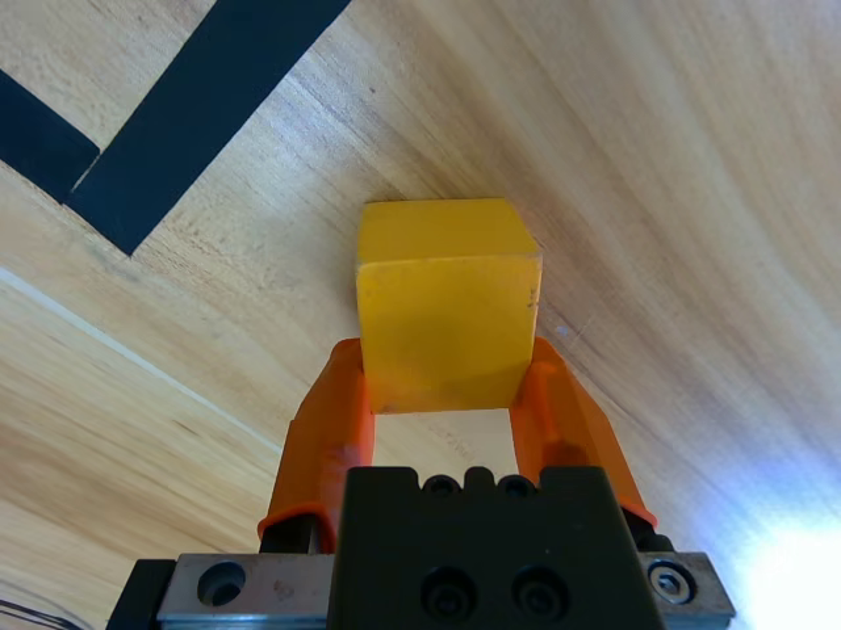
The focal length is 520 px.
- the yellow cube aperture needed: 3.9 centimetres
